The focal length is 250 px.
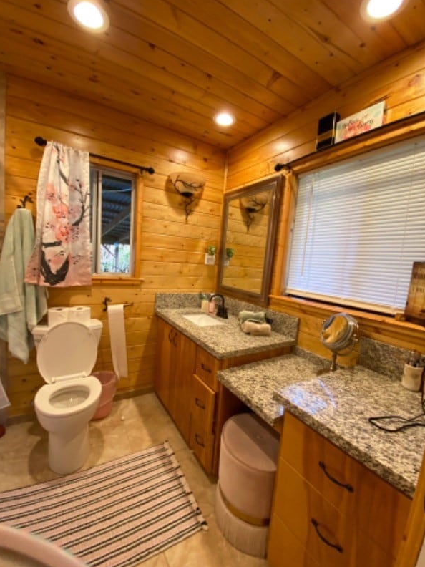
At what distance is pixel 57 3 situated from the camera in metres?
1.21

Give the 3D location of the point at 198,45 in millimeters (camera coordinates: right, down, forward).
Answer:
(-78, -1321, 1389)

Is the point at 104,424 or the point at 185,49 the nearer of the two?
the point at 185,49

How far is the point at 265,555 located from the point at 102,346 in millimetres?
1805

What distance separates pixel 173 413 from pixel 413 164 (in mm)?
2319

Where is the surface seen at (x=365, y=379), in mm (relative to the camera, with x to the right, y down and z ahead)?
(775, 489, 1271)

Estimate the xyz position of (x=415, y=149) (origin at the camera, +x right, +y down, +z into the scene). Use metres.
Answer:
(1.07, -0.70, 1.32)

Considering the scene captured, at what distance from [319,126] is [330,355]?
4.93 ft

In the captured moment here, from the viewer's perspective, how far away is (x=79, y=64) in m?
1.60

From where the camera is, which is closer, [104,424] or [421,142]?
[421,142]

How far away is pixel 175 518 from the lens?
138cm

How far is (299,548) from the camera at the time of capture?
99cm

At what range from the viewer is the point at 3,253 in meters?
1.76

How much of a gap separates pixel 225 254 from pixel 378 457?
2086 mm

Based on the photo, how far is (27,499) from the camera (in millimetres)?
1421

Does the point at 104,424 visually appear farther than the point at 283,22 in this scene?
Yes

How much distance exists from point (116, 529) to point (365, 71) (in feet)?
9.50

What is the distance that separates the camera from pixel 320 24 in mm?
1239

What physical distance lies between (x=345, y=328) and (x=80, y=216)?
204 centimetres

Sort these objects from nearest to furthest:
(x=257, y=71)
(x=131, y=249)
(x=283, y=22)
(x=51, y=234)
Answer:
(x=283, y=22)
(x=257, y=71)
(x=51, y=234)
(x=131, y=249)

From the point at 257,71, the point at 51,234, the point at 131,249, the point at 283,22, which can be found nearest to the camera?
the point at 283,22

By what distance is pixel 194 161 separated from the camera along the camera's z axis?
2473mm

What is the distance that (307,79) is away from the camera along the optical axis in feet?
5.20
